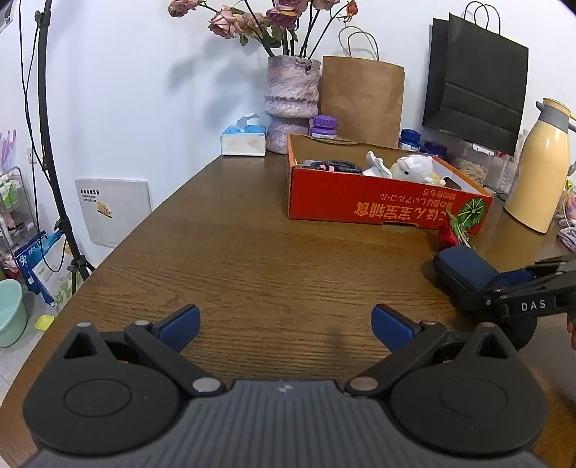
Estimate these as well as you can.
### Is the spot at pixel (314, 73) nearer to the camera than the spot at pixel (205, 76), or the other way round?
the spot at pixel (314, 73)

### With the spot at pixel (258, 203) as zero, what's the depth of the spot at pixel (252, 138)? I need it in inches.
~7.2 inches

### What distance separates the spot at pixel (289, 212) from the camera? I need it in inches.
~13.7 inches

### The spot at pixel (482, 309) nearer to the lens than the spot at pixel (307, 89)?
yes

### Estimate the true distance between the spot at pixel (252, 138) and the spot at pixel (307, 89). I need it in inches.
~6.6 inches

